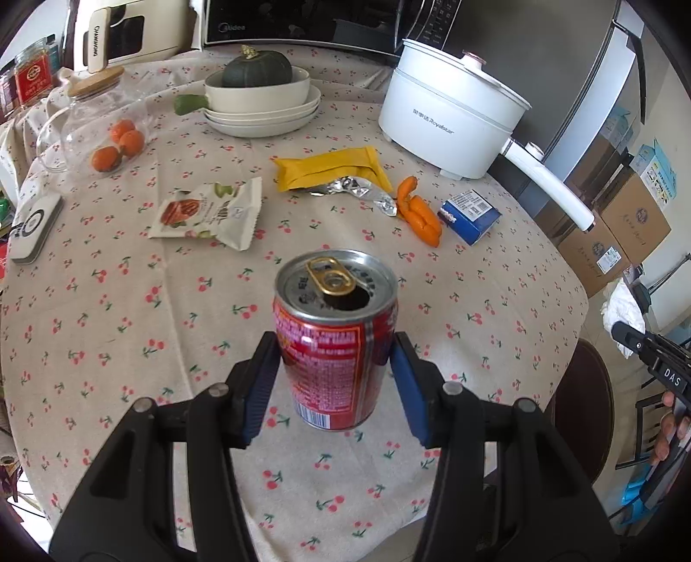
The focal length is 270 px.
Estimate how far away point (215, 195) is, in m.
0.23
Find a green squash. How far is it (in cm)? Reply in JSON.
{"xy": [258, 71], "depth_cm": 26.0}
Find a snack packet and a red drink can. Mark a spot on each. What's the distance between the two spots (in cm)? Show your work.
Snack packet: at (207, 212), depth ≈ 22.9 cm
Red drink can: at (337, 337), depth ≈ 8.9 cm
Offset in the image plane ≈ 14.5 cm
Depth offset = 22.9 - 8.9 = 14.0 cm
Distance = √(offset in the image plane² + depth offset²) = √(14.5² + 14.0²) = 20.2 cm
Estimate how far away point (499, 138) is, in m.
0.31
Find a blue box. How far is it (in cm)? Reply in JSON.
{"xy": [471, 214], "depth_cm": 28.0}
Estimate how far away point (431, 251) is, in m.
0.26
